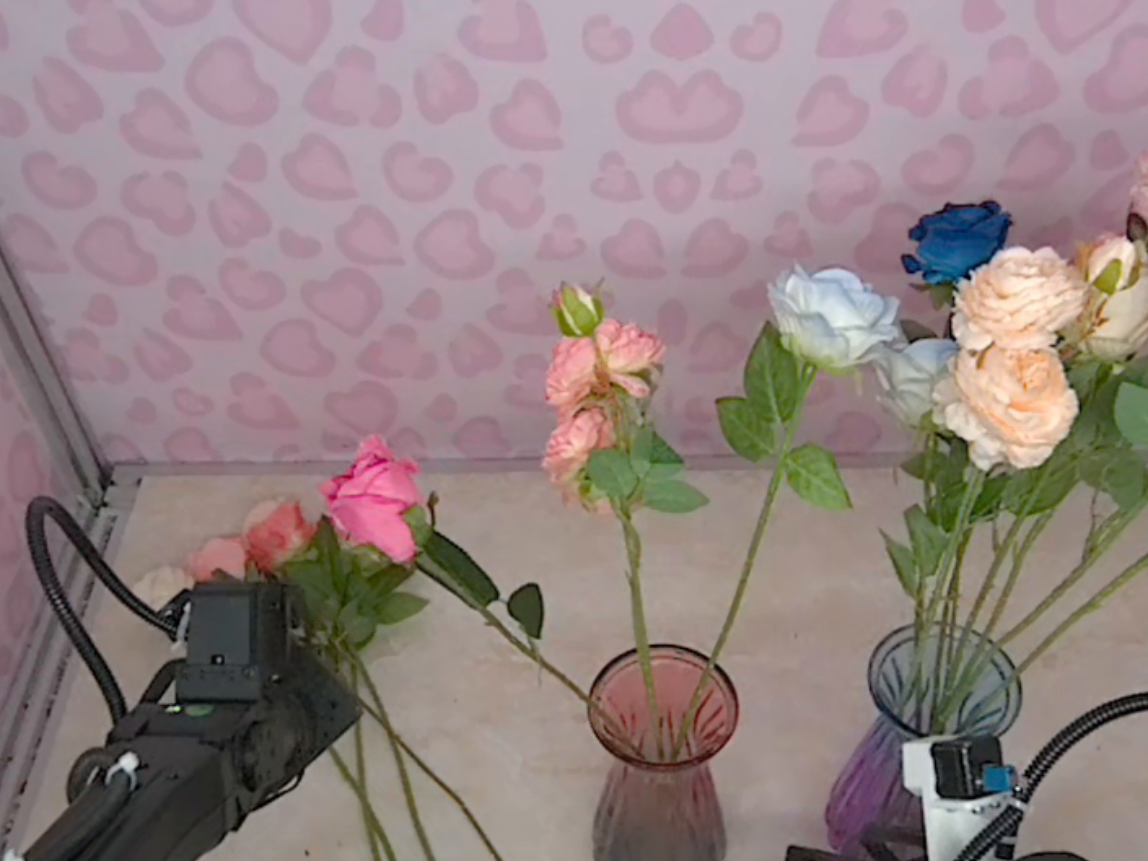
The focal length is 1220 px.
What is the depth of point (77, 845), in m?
0.536
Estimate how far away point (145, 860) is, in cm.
55.5
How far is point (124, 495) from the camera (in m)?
1.245
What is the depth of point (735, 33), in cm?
94.0
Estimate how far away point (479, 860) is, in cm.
96.0
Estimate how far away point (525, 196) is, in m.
1.045
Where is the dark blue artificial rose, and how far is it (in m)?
(946, 243), 0.761 m
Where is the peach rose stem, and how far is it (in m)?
(1008, 402), 0.666 m
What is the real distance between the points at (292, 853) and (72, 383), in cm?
53.5
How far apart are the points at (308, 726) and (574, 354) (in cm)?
31.0
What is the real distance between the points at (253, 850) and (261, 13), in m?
0.646
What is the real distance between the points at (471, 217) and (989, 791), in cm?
66.9
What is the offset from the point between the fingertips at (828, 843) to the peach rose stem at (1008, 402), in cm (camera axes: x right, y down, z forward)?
8.1, -26.4, -9.9
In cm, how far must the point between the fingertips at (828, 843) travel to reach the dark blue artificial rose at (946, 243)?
38.3
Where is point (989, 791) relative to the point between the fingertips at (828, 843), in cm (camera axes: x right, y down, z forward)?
6.7, -5.3, -11.0
